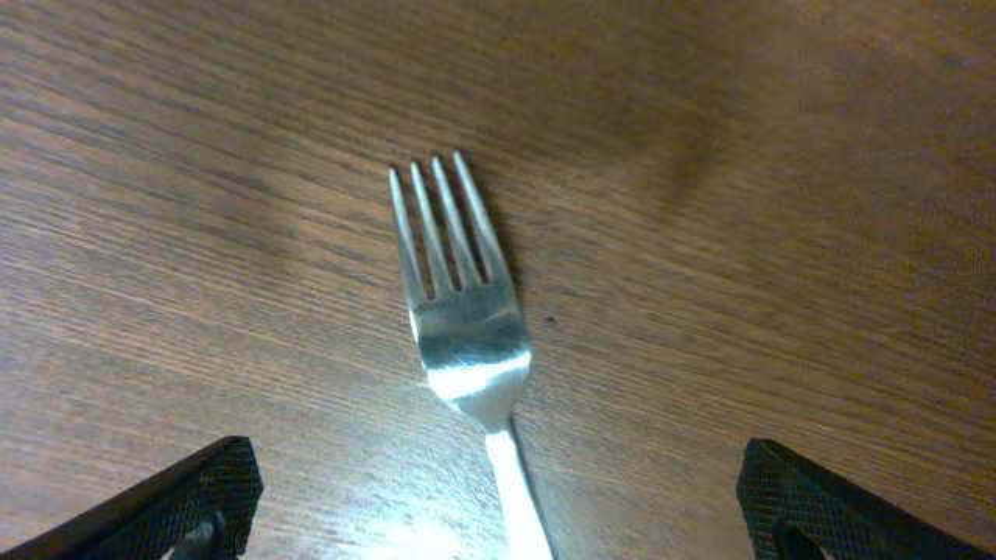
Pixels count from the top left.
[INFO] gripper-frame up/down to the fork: up: 10 millimeters
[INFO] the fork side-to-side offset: left: 6 millimeters
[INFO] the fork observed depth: 123 millimeters
